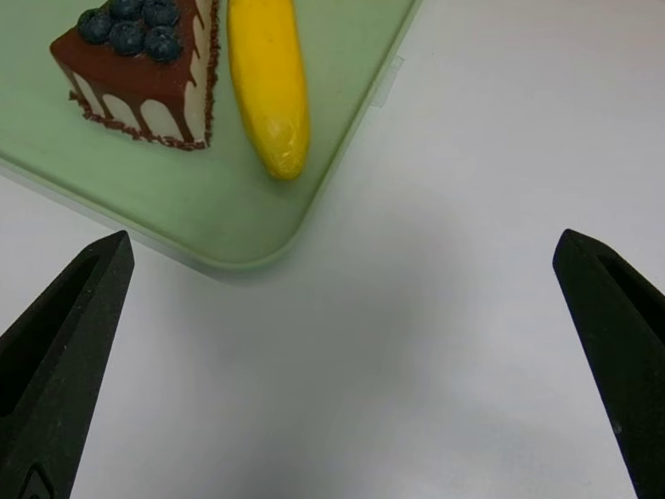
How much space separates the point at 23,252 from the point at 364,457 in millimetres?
188

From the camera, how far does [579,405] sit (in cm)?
24.0

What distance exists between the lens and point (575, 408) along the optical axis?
9.45 inches

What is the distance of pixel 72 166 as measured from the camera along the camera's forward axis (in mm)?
270

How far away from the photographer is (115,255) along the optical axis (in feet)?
0.356

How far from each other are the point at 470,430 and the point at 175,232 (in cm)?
16.1

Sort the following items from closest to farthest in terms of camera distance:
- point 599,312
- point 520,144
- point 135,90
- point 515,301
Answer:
1. point 599,312
2. point 135,90
3. point 515,301
4. point 520,144

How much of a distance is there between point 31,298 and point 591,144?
279 millimetres

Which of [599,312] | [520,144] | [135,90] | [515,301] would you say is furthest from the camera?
[520,144]

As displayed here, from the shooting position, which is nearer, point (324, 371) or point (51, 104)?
point (324, 371)

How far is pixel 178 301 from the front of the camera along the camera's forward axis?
253mm

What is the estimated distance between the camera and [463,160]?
0.894 feet

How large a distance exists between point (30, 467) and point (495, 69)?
0.906ft

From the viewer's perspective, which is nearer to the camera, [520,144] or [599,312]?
[599,312]

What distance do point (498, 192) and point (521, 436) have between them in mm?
111

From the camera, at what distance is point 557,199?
0.267 metres

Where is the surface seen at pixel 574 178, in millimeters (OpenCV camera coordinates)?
(114, -33, 270)

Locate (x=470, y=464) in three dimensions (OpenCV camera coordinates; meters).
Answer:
(0.058, 0.091, 0.233)

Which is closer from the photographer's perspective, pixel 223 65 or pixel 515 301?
pixel 515 301

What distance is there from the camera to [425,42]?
11.47 inches

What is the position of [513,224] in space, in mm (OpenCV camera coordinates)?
(84, -11, 264)

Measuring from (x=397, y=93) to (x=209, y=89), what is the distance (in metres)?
0.093

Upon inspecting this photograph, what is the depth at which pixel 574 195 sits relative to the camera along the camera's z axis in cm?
26.8
